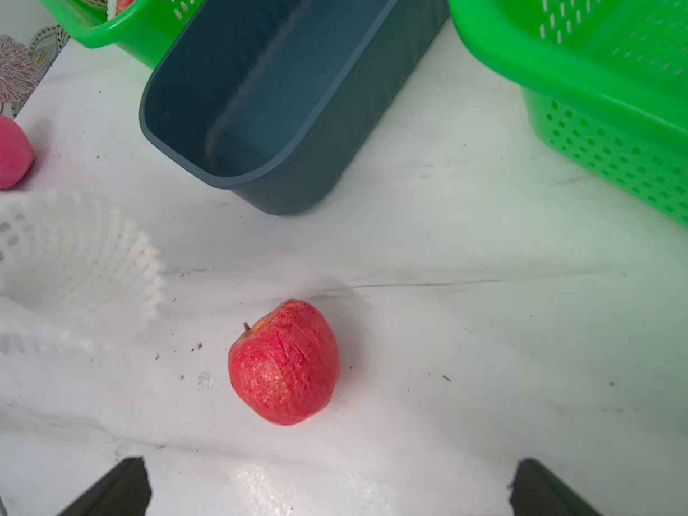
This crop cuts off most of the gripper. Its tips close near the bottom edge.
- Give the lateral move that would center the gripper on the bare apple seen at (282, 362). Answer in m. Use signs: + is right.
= -0.02
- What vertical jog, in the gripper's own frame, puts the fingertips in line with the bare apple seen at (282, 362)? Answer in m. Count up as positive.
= -0.03
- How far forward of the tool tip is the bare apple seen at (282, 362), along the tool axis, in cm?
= 8
